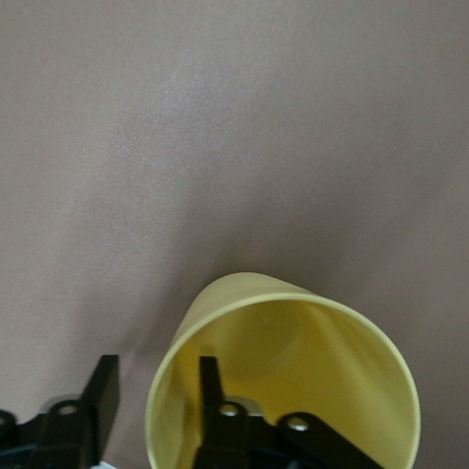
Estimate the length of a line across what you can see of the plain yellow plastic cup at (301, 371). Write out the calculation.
True span ~ 7.2 cm
Opposite edges: (157, 371), (409, 371)
Span in pixels = 409 - 157 = 252 px
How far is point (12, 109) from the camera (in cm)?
18.5
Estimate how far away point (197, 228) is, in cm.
18.9
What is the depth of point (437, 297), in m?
0.189
